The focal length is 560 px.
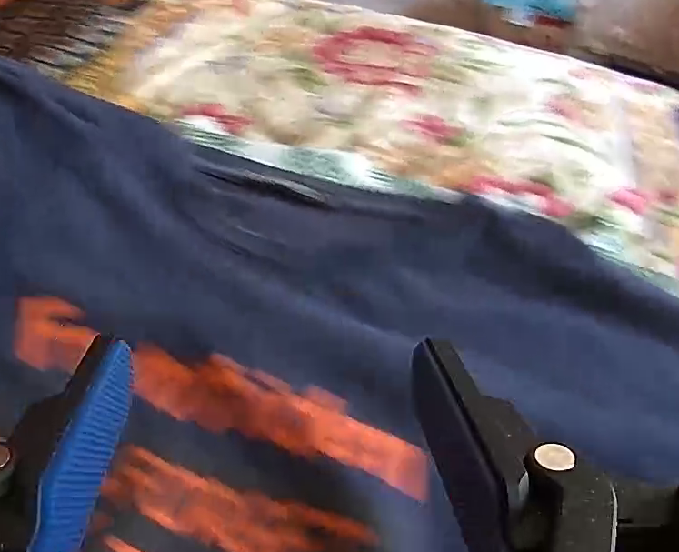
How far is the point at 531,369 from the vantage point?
252mm

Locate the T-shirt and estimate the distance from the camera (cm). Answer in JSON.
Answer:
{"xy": [367, 294], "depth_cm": 28.3}

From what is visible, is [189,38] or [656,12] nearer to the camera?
[189,38]

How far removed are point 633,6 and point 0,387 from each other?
2.080 metres

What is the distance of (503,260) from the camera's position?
0.305m

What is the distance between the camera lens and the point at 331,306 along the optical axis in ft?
0.892

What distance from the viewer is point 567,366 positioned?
25.3cm

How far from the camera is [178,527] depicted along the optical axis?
18.3 cm

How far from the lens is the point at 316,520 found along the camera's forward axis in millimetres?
187

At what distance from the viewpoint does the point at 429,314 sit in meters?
0.277

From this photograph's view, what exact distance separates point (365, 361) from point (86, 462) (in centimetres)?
16.7

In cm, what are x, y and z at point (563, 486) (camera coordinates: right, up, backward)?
(3.3, -3.1, -7.3)

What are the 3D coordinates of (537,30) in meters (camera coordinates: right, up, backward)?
(0.642, 0.743, -1.580)

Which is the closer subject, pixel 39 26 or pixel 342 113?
pixel 39 26

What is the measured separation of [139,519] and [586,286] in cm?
24.4

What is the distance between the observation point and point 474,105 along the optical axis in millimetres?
972

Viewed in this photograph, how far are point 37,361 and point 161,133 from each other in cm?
17.5

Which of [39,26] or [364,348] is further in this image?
[39,26]
